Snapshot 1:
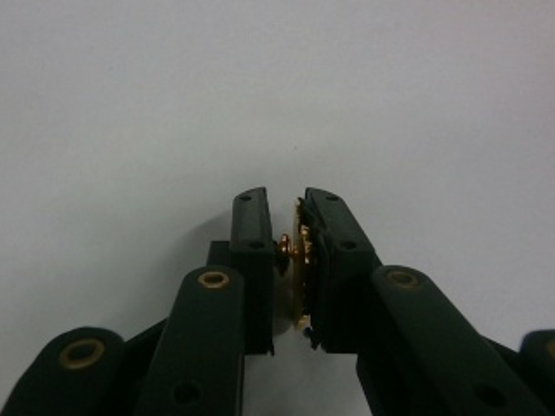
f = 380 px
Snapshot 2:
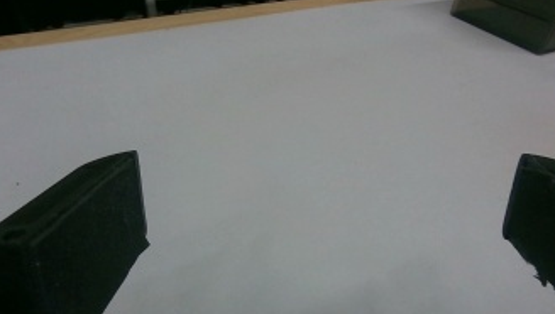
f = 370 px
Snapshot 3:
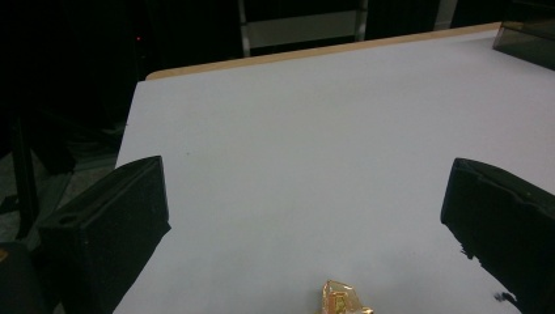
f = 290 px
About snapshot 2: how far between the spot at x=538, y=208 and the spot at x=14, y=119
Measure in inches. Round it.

13

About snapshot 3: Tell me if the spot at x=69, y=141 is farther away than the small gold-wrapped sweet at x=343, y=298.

Yes

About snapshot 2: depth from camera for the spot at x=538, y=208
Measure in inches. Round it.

3

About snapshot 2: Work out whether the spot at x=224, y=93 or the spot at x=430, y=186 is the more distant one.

spot at x=224, y=93

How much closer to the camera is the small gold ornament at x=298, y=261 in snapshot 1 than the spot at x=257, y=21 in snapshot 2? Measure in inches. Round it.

13

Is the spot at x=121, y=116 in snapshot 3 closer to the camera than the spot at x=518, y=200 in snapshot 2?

No

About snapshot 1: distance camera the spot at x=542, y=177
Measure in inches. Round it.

6

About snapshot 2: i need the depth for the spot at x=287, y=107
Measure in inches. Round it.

11

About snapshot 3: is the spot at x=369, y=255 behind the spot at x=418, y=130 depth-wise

No

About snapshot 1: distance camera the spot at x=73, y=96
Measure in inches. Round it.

5

